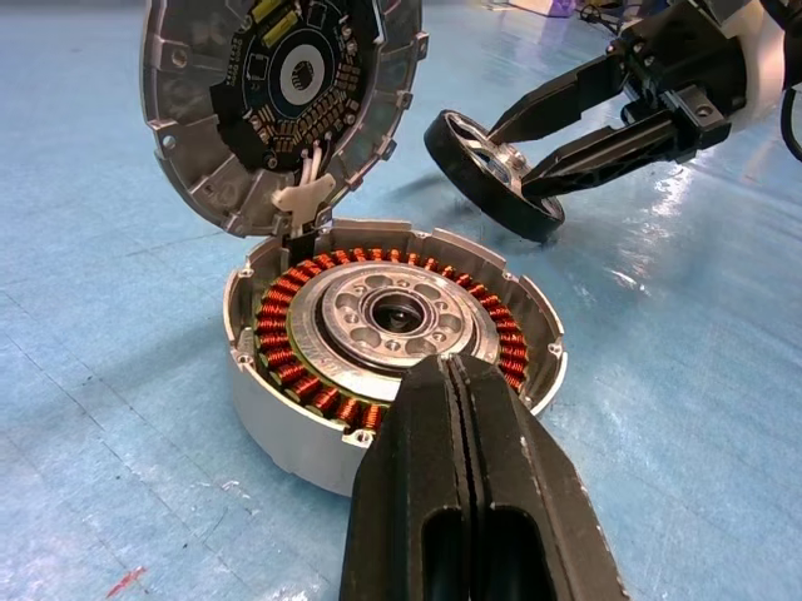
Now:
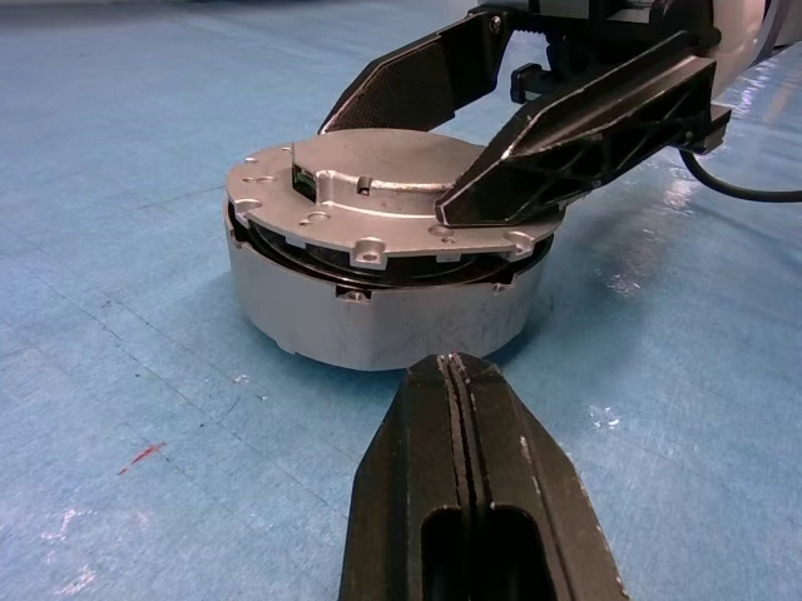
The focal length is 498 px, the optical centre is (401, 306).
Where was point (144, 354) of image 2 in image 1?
[126, 450]
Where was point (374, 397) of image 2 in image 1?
hidden
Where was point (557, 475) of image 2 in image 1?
on the gripper
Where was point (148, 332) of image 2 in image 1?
[132, 420]
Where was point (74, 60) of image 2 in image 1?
[66, 56]
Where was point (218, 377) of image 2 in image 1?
[205, 483]
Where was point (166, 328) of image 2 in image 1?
[151, 416]
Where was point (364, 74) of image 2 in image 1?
moved
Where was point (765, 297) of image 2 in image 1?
[760, 401]
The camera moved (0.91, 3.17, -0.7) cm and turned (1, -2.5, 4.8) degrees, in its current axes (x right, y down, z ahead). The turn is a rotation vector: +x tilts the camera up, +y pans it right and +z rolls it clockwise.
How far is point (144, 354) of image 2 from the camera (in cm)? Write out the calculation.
Same point in image 1: (126, 450)
Lens distortion: small
Without the rotation = (126, 450) rotated by (-1, 2.5, -4.8) degrees = (165, 477)
Disparity in y = 477 - 354 = 123 px
Pixels from centre = 477 - 306 = 171 px
Depth = (focal length × move down - pixels from centre × move ahead) / disparity = (498 × 3.17 - 171 × (-0.7)) / 123 = (1578.66 - (-119.7)) / 123 = 1698.36 / 123 = 13.8 cm
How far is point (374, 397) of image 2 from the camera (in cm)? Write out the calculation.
Same point in image 1: hidden, so can't triangulate
Depth by eye ≈ 13.3 cm
